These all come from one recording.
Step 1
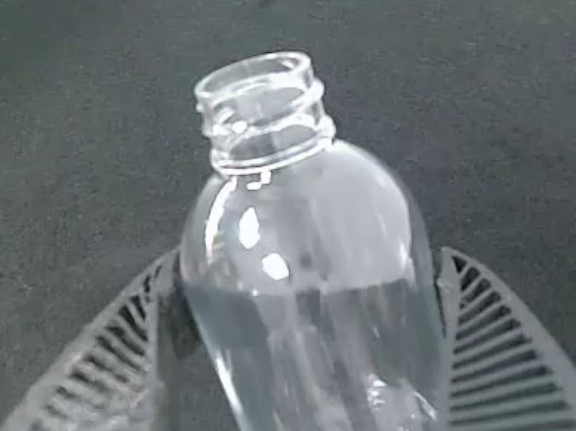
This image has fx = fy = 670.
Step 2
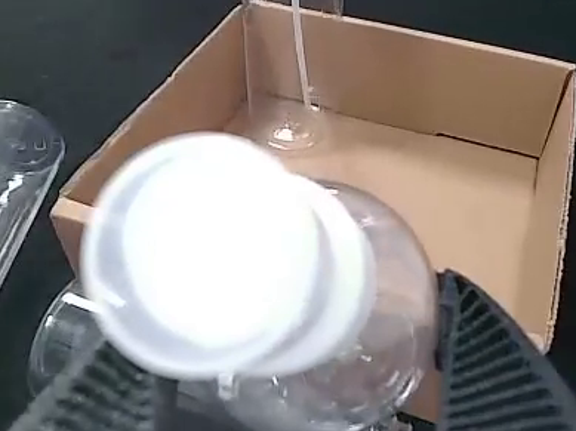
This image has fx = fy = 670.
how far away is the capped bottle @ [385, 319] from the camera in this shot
The camera is 11.2 centimeters from the capped bottle @ [385, 319].
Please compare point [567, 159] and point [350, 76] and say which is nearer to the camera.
It's point [567, 159].
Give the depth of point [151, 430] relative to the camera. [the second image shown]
The depth is 9.0 centimeters.
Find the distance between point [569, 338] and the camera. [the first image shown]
Point [569, 338] sits about 23.7 centimeters away.
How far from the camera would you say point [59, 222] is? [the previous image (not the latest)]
Maybe 30.7 centimeters.
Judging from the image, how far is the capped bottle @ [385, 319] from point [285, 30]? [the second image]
It's about 19.7 centimeters.
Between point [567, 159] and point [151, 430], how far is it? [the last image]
About 19.5 centimeters.
